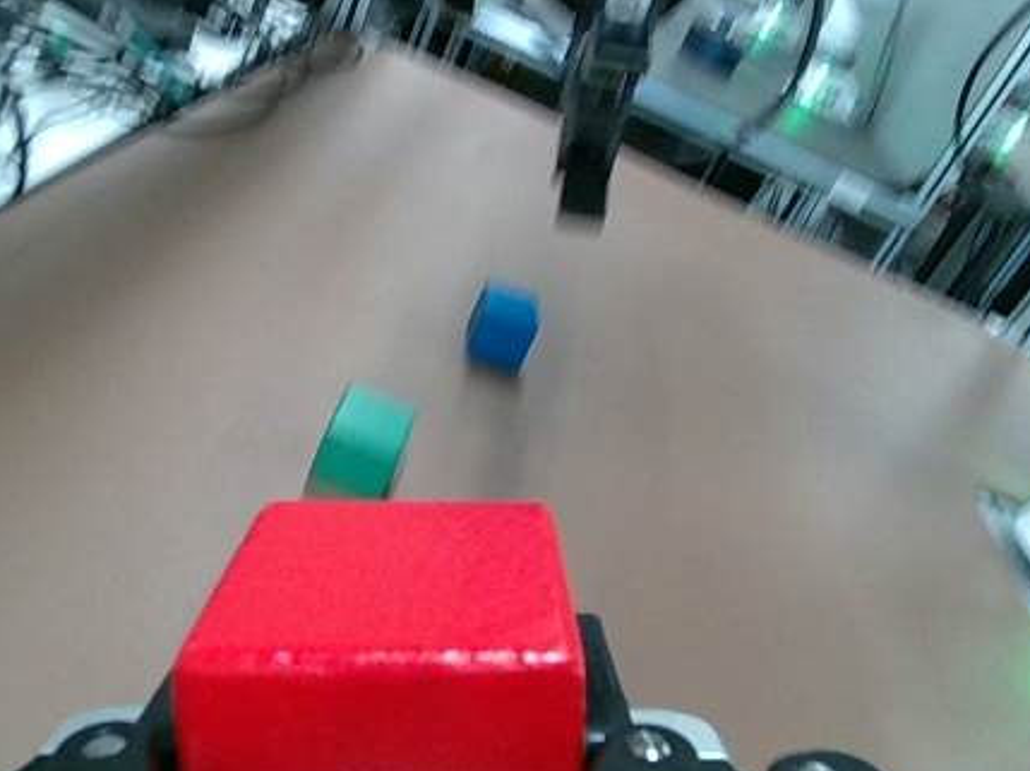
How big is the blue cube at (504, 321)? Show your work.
Actual span ≈ 7.5 cm
Edges: (483, 366), (521, 288)
Apparent span = sqrt((521 - 483)^2 + (366 - 288)^2) = 87 px
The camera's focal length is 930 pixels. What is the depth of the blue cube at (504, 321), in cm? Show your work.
Distance = focal length * actual span / apparent span = 930 * 7.5 / 87 = 80.2 cm
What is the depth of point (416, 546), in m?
0.148
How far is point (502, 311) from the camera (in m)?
0.786
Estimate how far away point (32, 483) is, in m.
0.520
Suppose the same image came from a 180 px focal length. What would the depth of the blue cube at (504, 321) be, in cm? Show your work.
Distance = focal length * actual span / apparent span = 180 * 7.5 / 87 = 15.5 cm
